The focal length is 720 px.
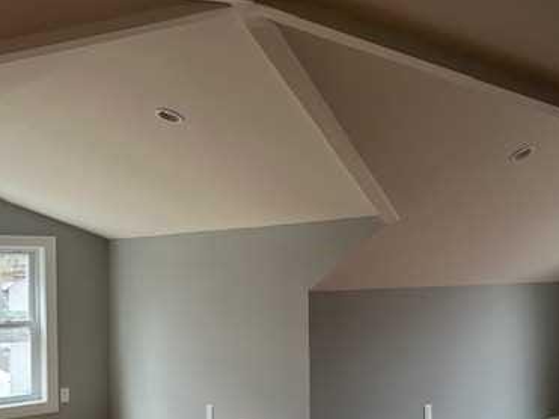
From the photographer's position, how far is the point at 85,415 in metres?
6.37

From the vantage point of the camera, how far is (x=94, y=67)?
126 inches

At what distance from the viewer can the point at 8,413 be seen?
5.92 metres

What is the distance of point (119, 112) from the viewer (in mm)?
3718

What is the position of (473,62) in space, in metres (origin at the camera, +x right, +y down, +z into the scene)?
(0.68, -0.51, 2.54)

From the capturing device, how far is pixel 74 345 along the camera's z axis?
6372mm

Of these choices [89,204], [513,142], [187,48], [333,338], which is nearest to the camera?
[187,48]

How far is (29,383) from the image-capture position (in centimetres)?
621

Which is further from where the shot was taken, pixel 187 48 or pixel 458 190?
pixel 458 190

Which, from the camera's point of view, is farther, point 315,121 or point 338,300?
point 338,300

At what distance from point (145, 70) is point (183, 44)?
356 mm

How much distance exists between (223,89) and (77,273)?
3743 mm

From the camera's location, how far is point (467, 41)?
2400mm

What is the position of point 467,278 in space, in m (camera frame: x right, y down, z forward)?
(1.39, 0.51, 5.28)

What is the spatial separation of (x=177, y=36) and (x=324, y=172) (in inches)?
47.1

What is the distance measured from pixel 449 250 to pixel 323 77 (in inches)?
81.6

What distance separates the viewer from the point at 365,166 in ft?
11.6

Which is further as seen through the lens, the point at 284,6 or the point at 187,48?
the point at 187,48

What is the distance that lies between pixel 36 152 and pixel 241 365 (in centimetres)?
193

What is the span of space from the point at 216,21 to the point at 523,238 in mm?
3137

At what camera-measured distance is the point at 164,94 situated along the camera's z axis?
11.2 ft

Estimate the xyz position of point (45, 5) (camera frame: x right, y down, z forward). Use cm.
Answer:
(-61, -53, 197)

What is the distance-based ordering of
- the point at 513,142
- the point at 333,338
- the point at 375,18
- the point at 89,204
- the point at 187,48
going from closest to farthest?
the point at 375,18, the point at 187,48, the point at 513,142, the point at 333,338, the point at 89,204
